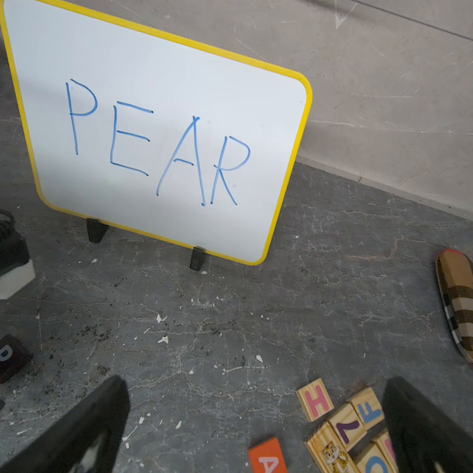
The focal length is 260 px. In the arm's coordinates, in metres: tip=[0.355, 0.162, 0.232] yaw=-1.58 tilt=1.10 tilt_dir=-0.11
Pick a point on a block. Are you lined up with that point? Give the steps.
Block: pixel (267, 457)
Going straight down, the gripper lands at: (222, 422)
Offset right in the picture ≈ 0.044 m
Offset up in the picture ≈ -0.026 m
Picture right, in the arm's axes = (cos(yaw), sin(yaw)) = (cos(-1.58), sin(-1.58)) = (-0.009, -1.000)
Picture up, in the arm's axes = (-sin(yaw), cos(yaw)) = (1.000, -0.009)
Move = offset right * picture right + offset up * picture up = 0.044 * (-0.009, -1.000) + (-0.026) * (1.000, -0.009) = (-0.026, -0.044) m
New position = tip + move = (0.355, 0.162) + (-0.026, -0.044) = (0.329, 0.118) m
Distance to move = sqrt((-0.026)^2 + (-0.044)^2) = 0.051 m
Lined up (within 0.02 m)? 0.051 >= 0.02, so no
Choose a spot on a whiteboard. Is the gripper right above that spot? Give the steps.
Whiteboard: pixel (159, 135)
Going straight down, the gripper lands at: (222, 422)
Offset right in the picture ≈ -0.098 m
Offset up in the picture ≈ 0.231 m
Picture right, in the arm's axes = (cos(yaw), sin(yaw)) = (cos(-1.58), sin(-1.58)) = (-0.009, -1.000)
Picture up, in the arm's axes = (-sin(yaw), cos(yaw)) = (1.000, -0.009)
Move = offset right * picture right + offset up * picture up = -0.098 * (-0.009, -1.000) + 0.231 * (1.000, -0.009) = (0.232, 0.096) m
New position = tip + move = (0.355, 0.162) + (0.232, 0.096) = (0.587, 0.258) m
Distance to move = sqrt(0.232^2 + 0.096^2) = 0.251 m
Lined up (within 0.02 m)? 0.251 >= 0.02, so no
